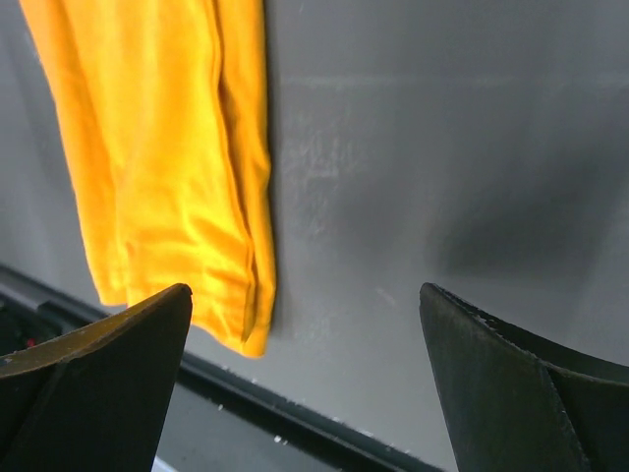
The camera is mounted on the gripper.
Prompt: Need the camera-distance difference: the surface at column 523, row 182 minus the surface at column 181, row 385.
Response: -17.7 cm, approximately.

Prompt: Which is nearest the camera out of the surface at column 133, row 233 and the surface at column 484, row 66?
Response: The surface at column 484, row 66 is nearer the lens.

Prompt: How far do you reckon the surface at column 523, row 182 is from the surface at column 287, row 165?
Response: Somewhere around 9.6 cm.

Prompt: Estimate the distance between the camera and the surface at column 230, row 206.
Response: 18.8 cm.

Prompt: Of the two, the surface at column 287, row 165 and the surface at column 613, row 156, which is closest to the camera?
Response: The surface at column 613, row 156 is nearer the lens.

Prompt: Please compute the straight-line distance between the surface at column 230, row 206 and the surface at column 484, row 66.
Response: It's about 12.2 cm.

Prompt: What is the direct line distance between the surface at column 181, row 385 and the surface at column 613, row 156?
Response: About 30.7 cm.

